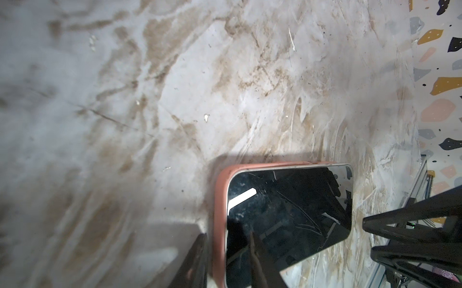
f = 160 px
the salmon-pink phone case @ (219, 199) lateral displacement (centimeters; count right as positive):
-0.4
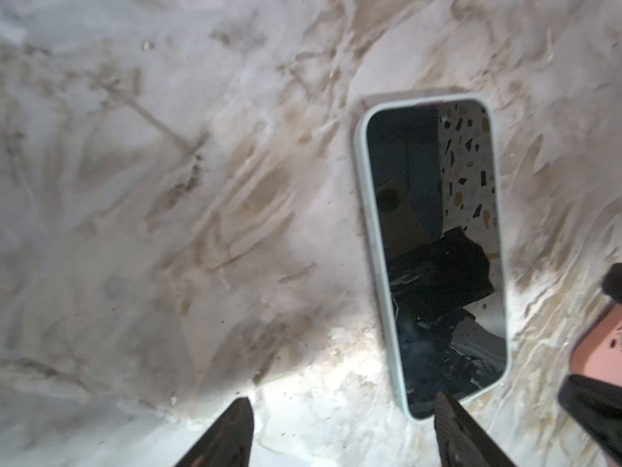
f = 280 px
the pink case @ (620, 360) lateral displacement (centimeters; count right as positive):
21.8
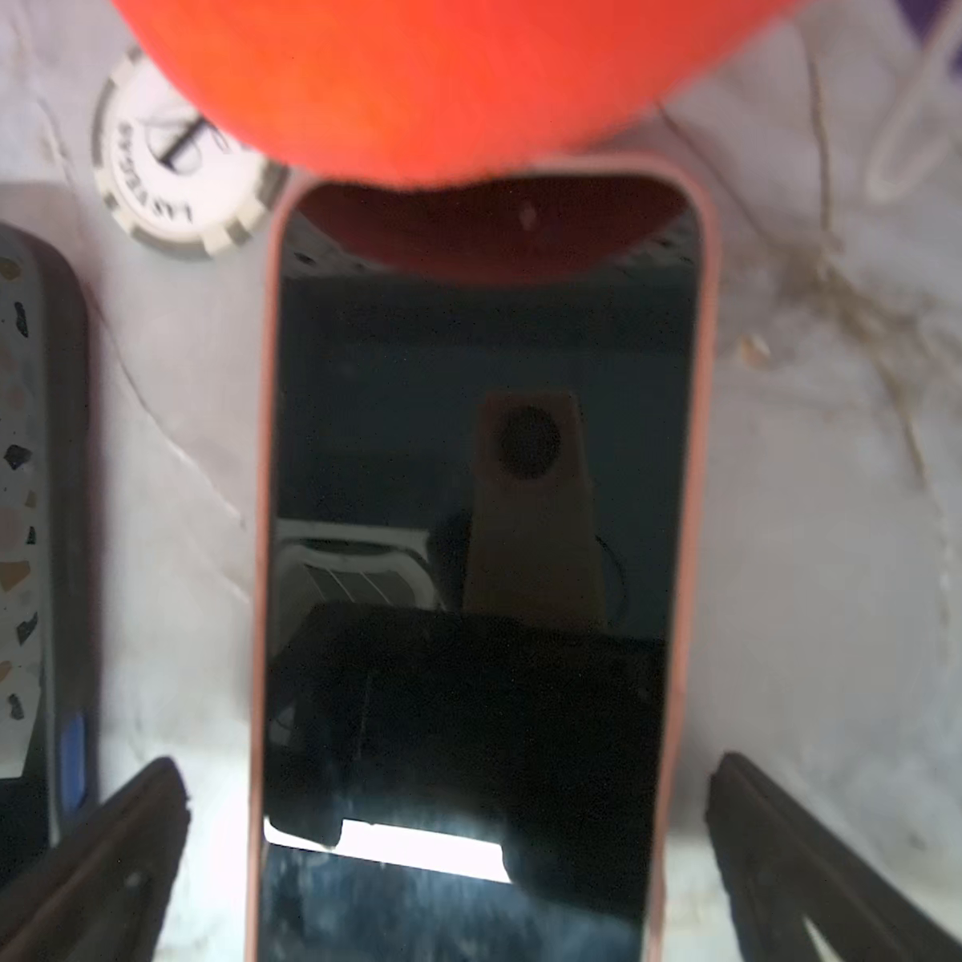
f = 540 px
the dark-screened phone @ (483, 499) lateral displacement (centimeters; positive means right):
0.7
